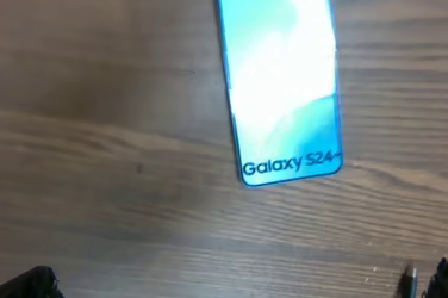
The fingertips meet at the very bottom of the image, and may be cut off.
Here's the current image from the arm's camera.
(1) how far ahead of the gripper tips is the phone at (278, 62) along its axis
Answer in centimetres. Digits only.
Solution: 18.9
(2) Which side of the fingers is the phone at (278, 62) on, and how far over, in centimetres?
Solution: 2.0 right
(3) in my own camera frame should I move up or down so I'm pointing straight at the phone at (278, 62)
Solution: up
